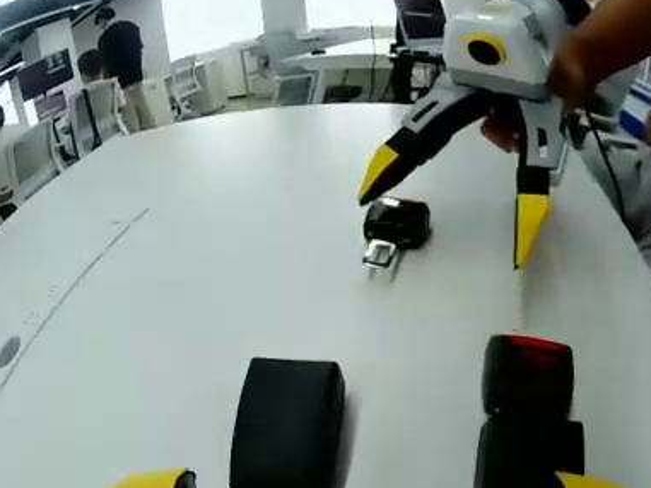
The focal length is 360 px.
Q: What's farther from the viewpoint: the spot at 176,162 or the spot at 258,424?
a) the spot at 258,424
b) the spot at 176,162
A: b
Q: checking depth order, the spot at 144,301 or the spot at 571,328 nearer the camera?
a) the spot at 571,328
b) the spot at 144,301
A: a
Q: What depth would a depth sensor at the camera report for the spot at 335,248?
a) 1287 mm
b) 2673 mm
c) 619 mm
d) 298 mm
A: d
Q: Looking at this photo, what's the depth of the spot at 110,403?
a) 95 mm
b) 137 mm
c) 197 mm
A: c
